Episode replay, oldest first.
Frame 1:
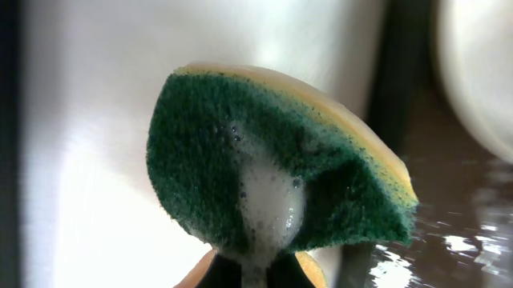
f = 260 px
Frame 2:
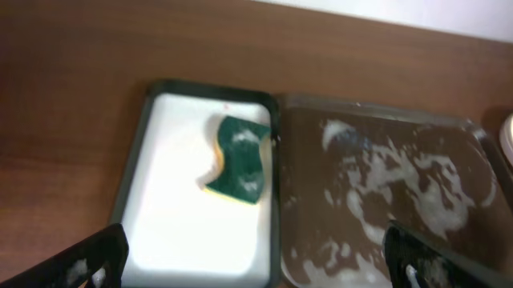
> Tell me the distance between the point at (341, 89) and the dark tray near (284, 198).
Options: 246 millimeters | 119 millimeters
246 millimeters
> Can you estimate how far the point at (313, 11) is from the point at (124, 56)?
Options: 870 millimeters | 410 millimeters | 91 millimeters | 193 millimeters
410 millimeters
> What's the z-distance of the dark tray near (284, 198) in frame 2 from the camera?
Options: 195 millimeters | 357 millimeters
357 millimeters
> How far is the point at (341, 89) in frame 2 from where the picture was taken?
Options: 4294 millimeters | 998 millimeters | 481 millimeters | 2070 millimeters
481 millimeters
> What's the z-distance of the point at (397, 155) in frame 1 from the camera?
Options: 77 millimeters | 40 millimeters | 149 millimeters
149 millimeters
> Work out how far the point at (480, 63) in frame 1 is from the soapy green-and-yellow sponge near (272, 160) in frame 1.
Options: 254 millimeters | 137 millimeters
137 millimeters
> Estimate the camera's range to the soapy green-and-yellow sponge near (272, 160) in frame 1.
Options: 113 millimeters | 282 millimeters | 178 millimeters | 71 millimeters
71 millimeters
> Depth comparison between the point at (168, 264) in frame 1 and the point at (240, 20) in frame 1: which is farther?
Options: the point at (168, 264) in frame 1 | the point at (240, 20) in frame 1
the point at (168, 264) in frame 1
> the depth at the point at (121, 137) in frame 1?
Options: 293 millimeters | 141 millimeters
141 millimeters
